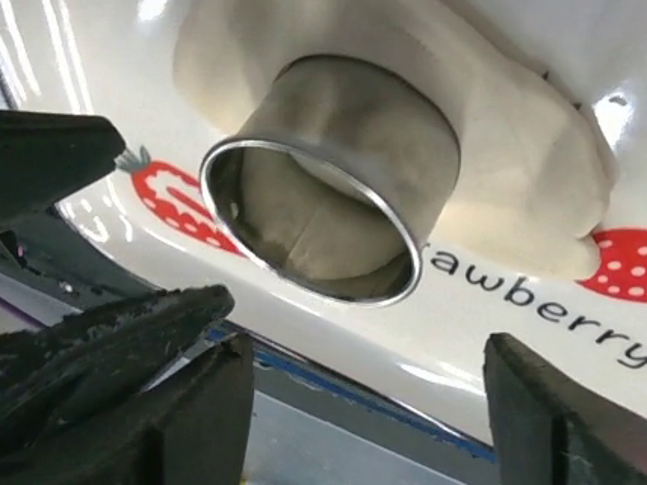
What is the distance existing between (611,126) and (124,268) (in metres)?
0.27

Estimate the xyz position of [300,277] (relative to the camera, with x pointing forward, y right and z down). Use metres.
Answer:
(0.186, -0.006, 0.010)

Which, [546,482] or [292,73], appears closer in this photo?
[546,482]

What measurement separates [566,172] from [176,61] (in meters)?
0.11

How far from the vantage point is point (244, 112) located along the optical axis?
0.19 m

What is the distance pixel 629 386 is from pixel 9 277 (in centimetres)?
40.0

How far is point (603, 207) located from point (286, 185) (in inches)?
3.40

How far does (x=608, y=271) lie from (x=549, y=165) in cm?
4.5

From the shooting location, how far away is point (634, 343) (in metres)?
0.20

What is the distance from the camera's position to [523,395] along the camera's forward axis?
10.5 centimetres

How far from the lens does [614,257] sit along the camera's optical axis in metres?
0.17

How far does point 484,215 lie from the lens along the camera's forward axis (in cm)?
17.7

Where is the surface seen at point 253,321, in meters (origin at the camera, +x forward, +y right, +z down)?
(0.324, -0.034, 0.039)

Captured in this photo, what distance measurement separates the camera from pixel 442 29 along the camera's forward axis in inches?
5.37

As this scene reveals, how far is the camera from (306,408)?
15.79 inches

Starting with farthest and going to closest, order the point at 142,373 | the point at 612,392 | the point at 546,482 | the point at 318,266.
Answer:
the point at 612,392
the point at 318,266
the point at 142,373
the point at 546,482

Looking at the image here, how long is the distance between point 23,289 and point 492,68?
41.3cm

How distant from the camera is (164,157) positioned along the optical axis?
23.9 centimetres

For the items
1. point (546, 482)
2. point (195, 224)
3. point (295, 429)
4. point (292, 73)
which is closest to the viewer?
point (546, 482)

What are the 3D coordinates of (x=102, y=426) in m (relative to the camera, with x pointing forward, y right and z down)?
(0.092, -0.030, 0.026)

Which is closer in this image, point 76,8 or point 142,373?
point 142,373

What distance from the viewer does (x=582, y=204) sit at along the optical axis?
0.503 ft

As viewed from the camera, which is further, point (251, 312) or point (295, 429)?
point (295, 429)
